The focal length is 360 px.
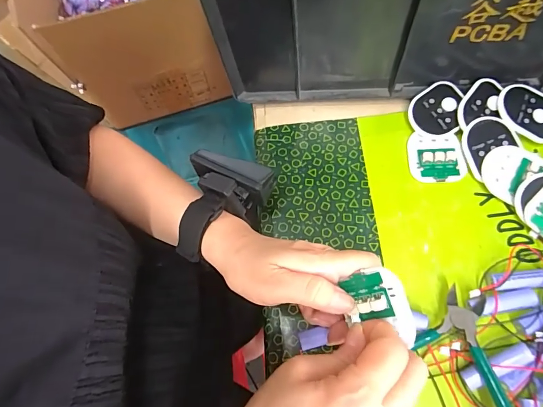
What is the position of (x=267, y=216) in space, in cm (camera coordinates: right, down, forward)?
(-0.3, 1.2, 33.5)

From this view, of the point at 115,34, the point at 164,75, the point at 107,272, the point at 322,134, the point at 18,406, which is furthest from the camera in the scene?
the point at 164,75

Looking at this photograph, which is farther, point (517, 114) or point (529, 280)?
point (517, 114)

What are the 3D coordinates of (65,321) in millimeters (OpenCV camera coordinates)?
(-102, 59, 184)

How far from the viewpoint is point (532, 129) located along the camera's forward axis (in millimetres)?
324

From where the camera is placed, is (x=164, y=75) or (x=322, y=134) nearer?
(x=322, y=134)

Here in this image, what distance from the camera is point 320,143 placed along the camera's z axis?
0.358 metres

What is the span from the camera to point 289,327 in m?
0.293

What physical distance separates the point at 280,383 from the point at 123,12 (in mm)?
521

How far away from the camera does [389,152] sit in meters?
0.348

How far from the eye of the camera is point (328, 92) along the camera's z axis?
369mm

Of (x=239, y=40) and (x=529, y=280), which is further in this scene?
(x=239, y=40)

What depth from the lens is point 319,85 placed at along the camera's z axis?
1.233 ft

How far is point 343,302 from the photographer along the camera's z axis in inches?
9.27

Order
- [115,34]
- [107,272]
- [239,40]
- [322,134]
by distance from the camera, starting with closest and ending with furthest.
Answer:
[107,272] < [239,40] < [322,134] < [115,34]

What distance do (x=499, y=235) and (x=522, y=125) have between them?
0.106m

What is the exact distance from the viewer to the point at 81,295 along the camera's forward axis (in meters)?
0.193

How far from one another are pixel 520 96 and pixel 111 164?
1.245ft

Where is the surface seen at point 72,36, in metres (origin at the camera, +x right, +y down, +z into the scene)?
(-0.281, -0.236, 0.526)

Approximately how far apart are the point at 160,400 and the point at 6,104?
238mm

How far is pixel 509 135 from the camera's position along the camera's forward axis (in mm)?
322

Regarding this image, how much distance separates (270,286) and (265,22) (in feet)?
0.698

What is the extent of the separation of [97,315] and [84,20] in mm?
470
